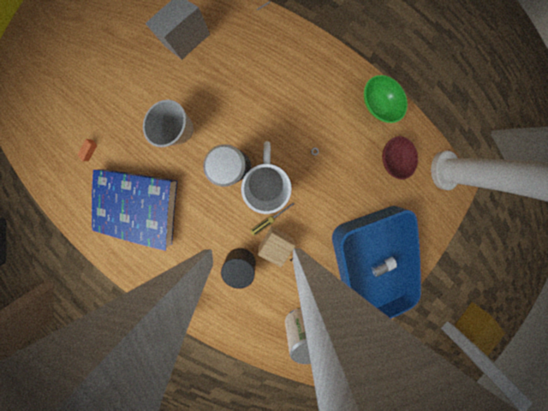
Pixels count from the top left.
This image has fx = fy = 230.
depth at the book at [134, 207]:
0.367m
distance camera to the cylinder at [239, 268]:
0.372m
nearer the camera, the screwdriver at [267, 222] or the can at [226, 165]:
The can
depth to the cube at [276, 247]:
0.377m
